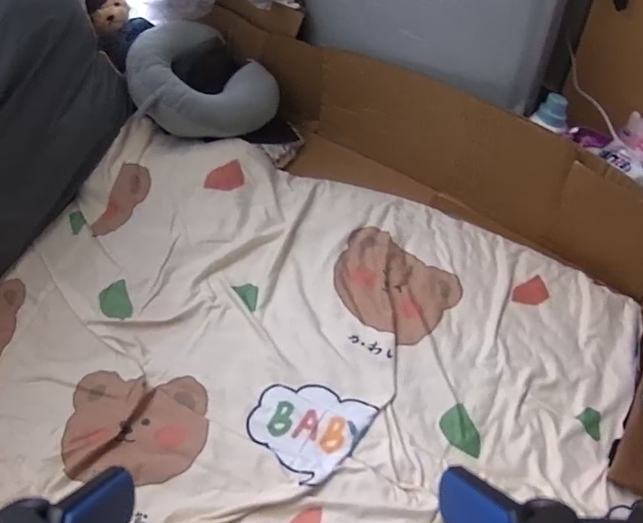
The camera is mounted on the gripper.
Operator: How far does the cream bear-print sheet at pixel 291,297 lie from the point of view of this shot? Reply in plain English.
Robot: The z-distance from the camera to the cream bear-print sheet at pixel 291,297 is 69.5 cm.
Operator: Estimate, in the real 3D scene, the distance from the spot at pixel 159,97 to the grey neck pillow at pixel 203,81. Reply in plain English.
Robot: Going straight from the spot at pixel 159,97 to the grey neck pillow at pixel 203,81 covers 10.8 cm.
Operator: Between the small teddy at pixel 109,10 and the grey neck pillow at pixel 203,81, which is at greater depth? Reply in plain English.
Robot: In terms of distance to the camera, between the small teddy at pixel 109,10 and the grey neck pillow at pixel 203,81 the larger belongs to the grey neck pillow.
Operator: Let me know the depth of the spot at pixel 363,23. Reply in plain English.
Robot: The spot at pixel 363,23 sits 82.7 cm from the camera.
